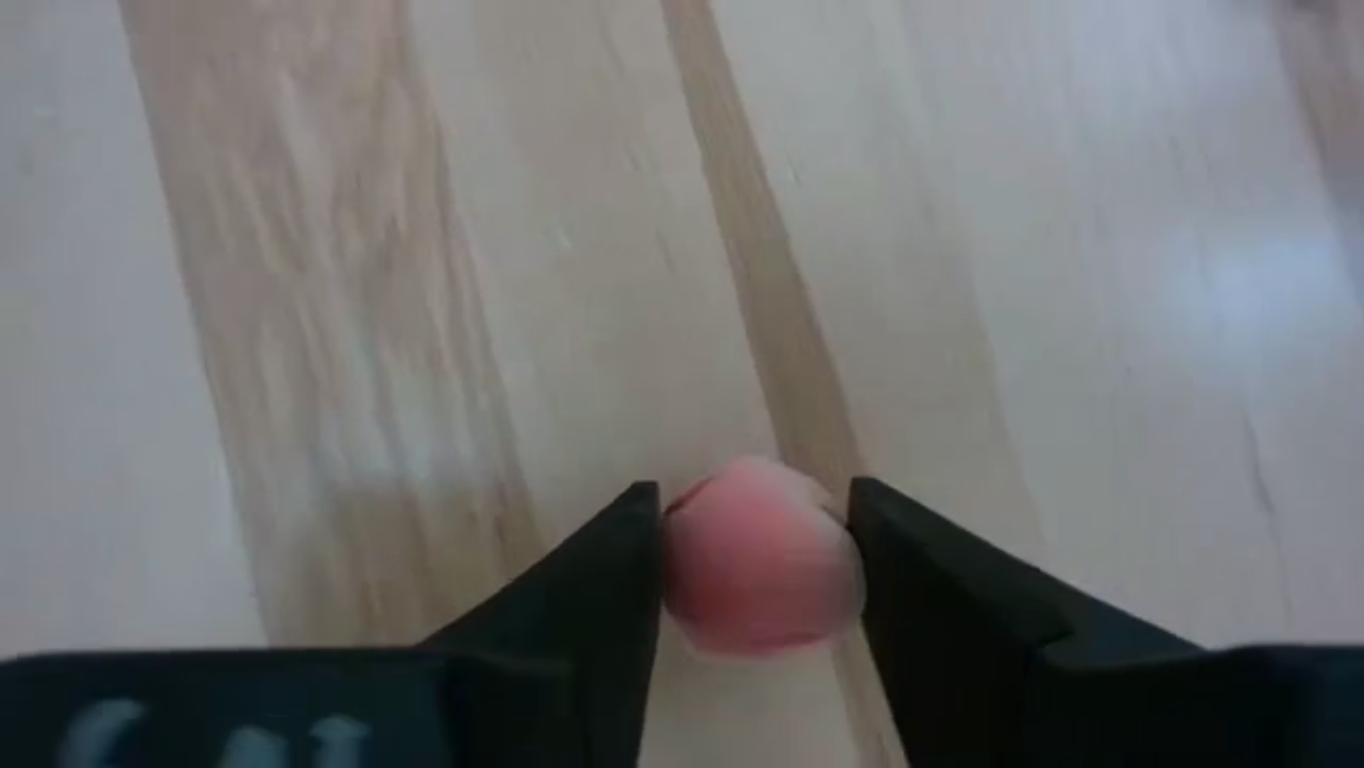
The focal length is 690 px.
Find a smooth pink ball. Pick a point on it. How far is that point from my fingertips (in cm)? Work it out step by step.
Where the fingertips would meet: pixel (753, 511), depth ≈ 11.0 cm
Smooth pink ball: pixel (757, 560), depth ≈ 9.5 cm
Forward = object depth - fingertip depth = 9.5 - 11.0 = -1.5 cm
Right of the fingertips ≈ -0.1 cm
Down from the fingertips ≈ 0.4 cm
Total distance = √(forward² + right² + down²) = √((-1.5)² + (-0.1)² + 0.4²) = 1.6 cm
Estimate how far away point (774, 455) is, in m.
0.121
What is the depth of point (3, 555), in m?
0.108
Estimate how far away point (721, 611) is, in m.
0.097
